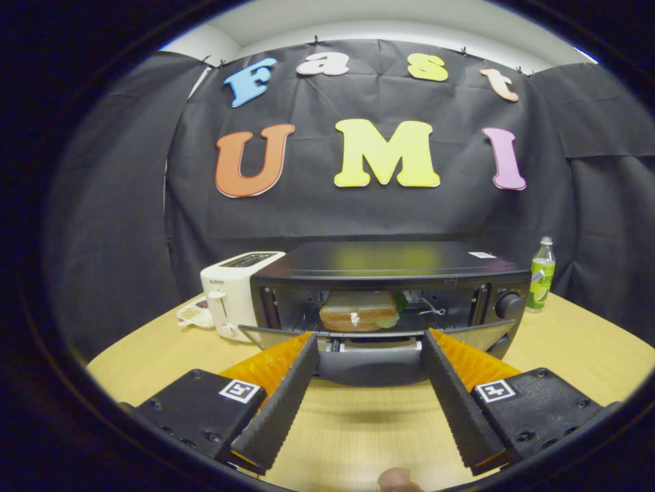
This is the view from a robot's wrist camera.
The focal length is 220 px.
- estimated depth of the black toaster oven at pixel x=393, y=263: 262 millimetres
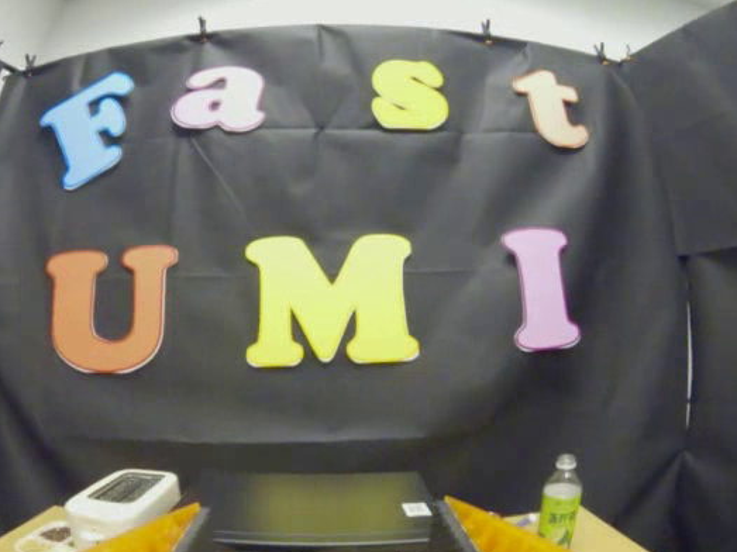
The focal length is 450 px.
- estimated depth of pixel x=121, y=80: 1025 millimetres
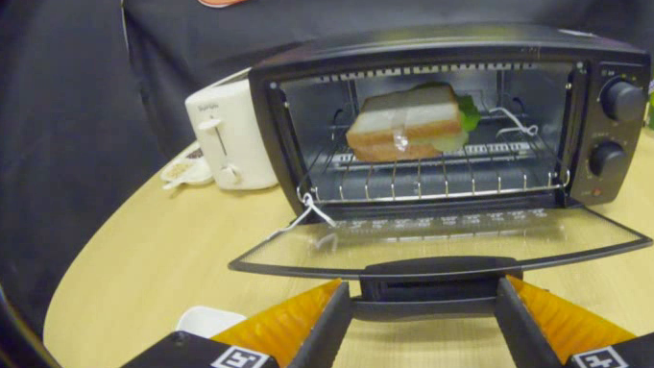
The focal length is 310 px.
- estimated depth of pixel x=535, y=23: 467 millimetres
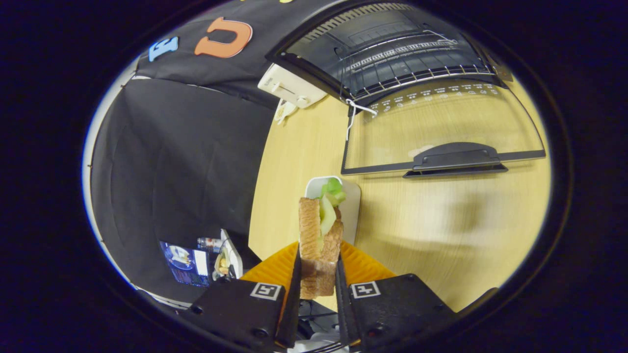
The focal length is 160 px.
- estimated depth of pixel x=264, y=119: 847 millimetres
